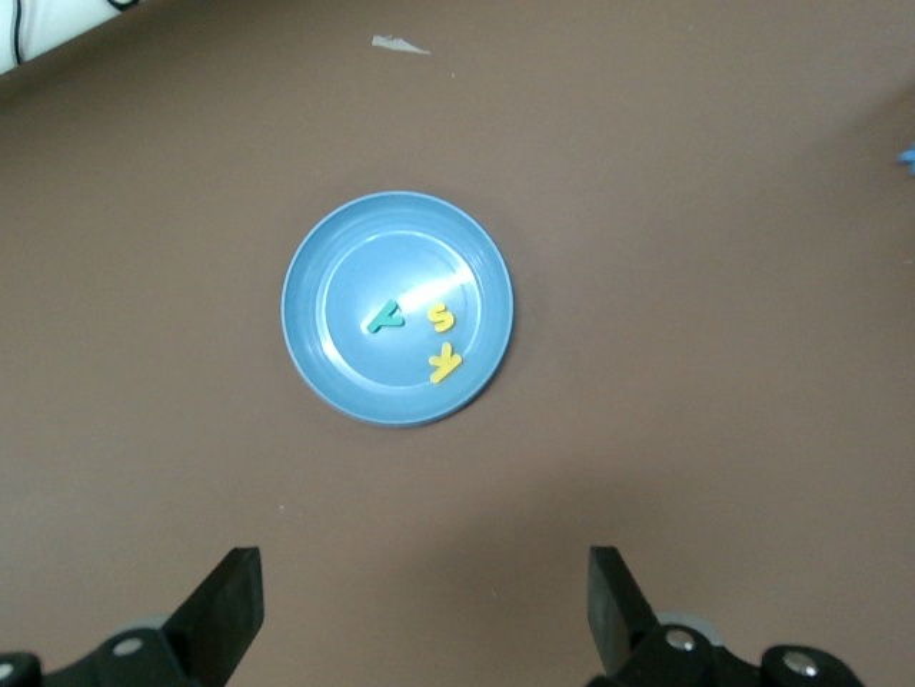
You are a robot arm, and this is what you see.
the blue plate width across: 19.9 cm
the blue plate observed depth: 48.9 cm
